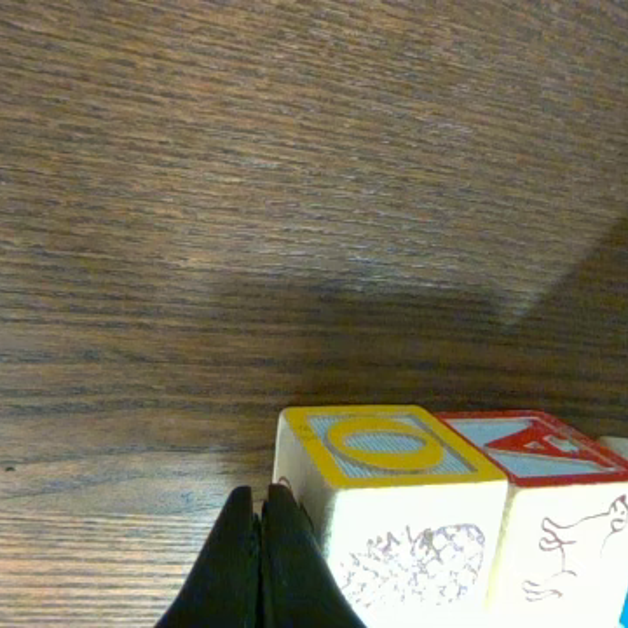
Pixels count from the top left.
### how far forward along the gripper's axis is the red-marked cube @ 527,457 relative to the finger tips
Close to 6 mm.

### Compute the distance from the fingertips to the yellow-marked cube @ 379,471.
About 23 mm from the yellow-marked cube @ 379,471.

### For alignment with the red-marked cube @ 527,457, what lateral step should the arm take?
That's 46 mm to the right.

### How far vertically does the red-marked cube @ 527,457 sit from the gripper's forward line, in the gripper's own frame?
You need 7 mm up.

